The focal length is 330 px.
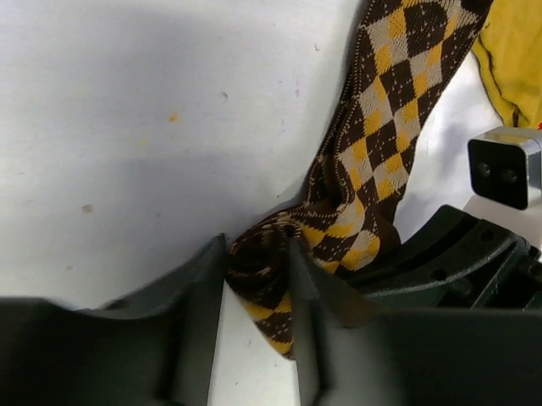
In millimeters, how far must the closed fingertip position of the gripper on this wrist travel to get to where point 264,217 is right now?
20

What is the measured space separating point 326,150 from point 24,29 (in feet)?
0.41

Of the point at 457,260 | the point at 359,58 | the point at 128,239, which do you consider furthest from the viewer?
the point at 457,260

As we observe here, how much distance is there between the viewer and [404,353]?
31 millimetres

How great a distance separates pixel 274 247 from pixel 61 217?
8.5 cm

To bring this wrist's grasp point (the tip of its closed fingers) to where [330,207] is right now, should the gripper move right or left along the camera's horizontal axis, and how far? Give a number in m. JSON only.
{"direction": "right", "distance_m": 0.036}

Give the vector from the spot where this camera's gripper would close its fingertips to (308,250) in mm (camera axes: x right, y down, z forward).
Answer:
(25, 5, 15)

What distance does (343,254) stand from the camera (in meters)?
0.18

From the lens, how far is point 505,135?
192 millimetres

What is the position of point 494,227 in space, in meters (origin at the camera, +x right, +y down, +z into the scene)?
(0.118, 0.012, 0.171)

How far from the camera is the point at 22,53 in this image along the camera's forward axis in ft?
0.30

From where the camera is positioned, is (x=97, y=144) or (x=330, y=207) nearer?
(x=97, y=144)

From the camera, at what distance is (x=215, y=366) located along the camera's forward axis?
0.18 metres

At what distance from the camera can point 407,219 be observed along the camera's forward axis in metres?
0.25

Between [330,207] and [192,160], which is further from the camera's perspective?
[330,207]

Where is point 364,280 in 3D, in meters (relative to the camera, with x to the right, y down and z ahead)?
(0.052, 0.041, 0.182)

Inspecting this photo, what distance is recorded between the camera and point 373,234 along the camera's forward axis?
0.19 metres

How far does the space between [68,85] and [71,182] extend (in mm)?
31

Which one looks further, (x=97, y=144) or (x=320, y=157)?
(x=320, y=157)

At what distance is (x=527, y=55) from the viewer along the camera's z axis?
24.5 cm

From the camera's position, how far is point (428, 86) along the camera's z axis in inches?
7.05

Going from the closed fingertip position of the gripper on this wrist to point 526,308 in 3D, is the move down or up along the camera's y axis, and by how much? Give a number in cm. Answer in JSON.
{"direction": "down", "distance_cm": 3.4}

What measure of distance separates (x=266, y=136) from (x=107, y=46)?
7.0 cm

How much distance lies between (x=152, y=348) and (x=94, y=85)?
8.4 cm

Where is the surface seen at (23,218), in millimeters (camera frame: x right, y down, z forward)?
(-79, 4, 105)

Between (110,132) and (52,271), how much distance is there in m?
0.05

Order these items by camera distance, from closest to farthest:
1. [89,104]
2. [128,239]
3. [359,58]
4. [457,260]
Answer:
1. [89,104]
2. [128,239]
3. [359,58]
4. [457,260]
